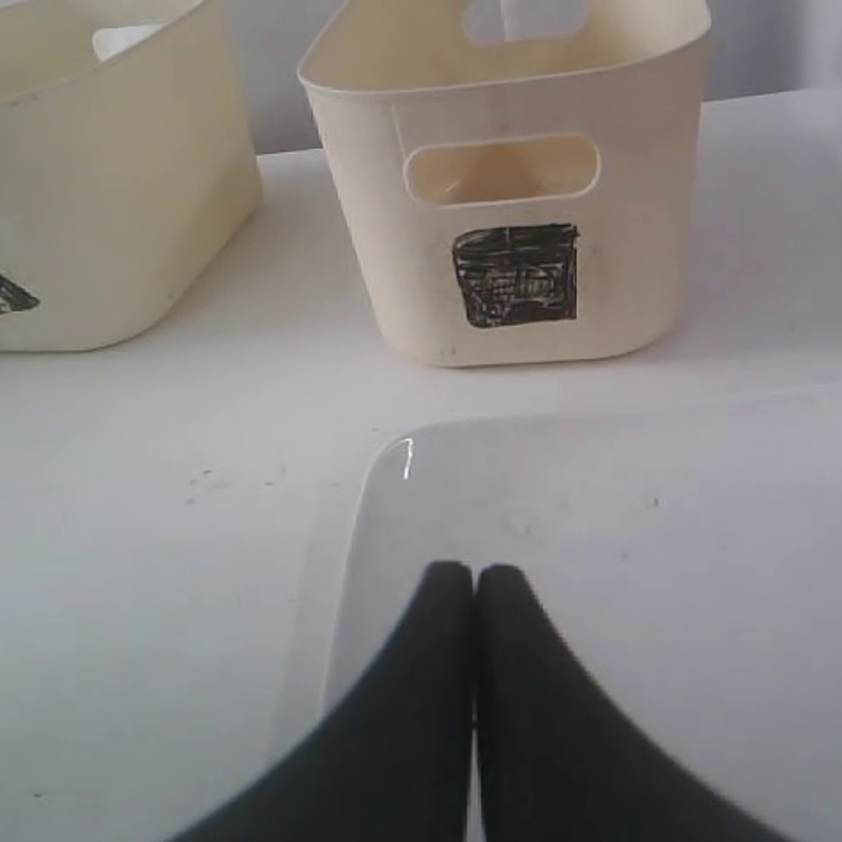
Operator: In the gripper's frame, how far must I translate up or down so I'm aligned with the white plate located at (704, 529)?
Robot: 10.1 cm down
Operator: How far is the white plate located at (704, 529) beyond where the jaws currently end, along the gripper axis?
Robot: 19.9 cm
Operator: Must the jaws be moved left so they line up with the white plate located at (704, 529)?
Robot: no
